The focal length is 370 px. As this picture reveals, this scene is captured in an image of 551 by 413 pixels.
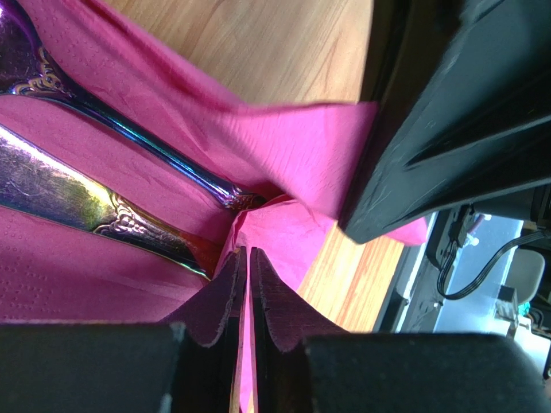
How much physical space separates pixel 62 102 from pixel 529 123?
4.66 inches

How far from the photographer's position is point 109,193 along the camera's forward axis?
0.111 metres

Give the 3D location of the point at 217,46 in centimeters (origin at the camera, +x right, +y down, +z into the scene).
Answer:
(-2.1, -5.8, 13.4)

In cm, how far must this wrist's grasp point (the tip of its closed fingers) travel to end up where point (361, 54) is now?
13.6

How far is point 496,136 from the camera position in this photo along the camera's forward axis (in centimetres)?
9.8

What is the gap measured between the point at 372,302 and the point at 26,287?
246 millimetres

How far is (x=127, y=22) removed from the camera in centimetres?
10.4

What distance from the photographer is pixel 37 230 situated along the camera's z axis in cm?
9.7

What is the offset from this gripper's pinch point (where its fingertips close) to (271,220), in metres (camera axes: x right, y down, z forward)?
(0.009, -0.014, 0.017)

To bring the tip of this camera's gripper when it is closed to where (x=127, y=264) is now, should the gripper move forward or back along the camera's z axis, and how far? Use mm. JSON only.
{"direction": "back", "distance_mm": 28}

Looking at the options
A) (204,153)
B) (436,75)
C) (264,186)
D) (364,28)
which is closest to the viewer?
(436,75)

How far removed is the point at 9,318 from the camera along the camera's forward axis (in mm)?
96

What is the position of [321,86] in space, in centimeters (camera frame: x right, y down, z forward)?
(2.2, -5.9, 18.7)

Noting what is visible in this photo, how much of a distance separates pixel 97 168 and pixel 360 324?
231 mm

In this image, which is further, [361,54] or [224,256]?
[361,54]

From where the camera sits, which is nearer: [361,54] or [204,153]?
[204,153]

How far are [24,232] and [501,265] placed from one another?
808mm

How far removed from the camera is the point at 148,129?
116 millimetres

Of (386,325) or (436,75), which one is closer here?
(436,75)

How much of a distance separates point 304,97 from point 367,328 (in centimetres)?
19.4

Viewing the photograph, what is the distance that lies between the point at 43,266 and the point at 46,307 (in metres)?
0.013

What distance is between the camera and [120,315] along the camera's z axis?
0.123 metres

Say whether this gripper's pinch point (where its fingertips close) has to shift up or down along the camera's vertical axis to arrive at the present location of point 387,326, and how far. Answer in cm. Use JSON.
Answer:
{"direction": "down", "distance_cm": 8.6}

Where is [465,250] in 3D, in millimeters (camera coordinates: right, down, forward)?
(229, 54, 466)

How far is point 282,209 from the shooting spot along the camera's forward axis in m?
0.169

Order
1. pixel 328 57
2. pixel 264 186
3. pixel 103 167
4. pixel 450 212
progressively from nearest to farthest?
pixel 103 167 < pixel 264 186 < pixel 328 57 < pixel 450 212

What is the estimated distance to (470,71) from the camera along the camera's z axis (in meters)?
0.091
